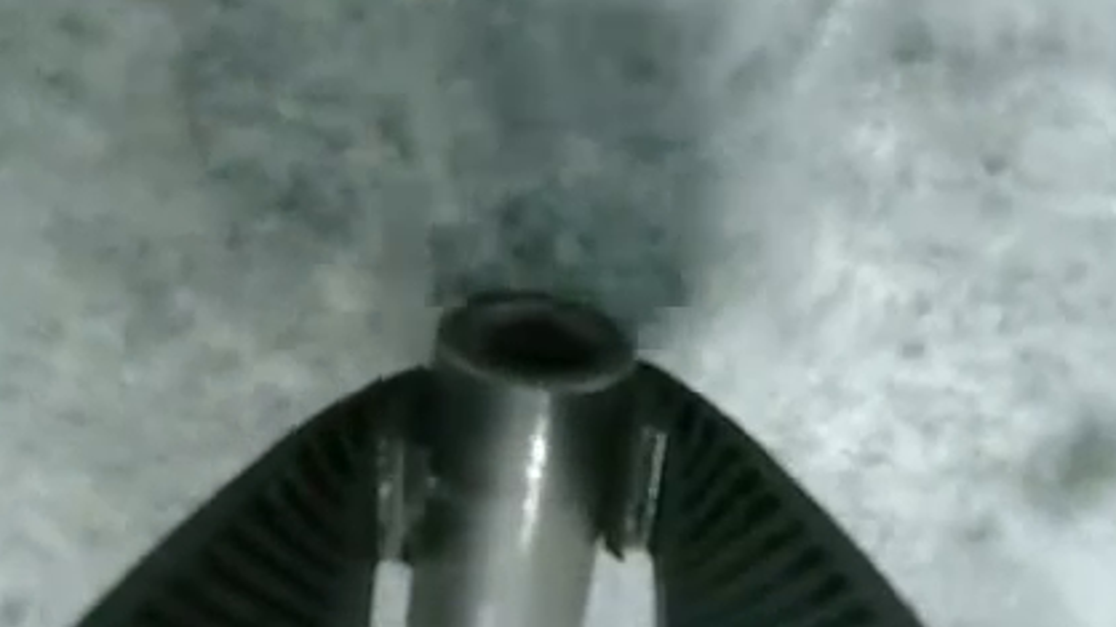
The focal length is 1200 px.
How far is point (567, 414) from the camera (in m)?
0.108
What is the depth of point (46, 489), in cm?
13.6
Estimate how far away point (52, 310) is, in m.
0.129
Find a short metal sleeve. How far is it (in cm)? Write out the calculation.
Position in the image: (505, 534)
Edge pixels: (427, 483), (607, 504)
Size in pixels = √((607 − 427)² + (504 − 483)²) = 181 px
Actual size ≈ 1.7 cm
Distance = focal length × actual size / size in pixels = 1200 × 1.7 / 181 = 11.3 cm
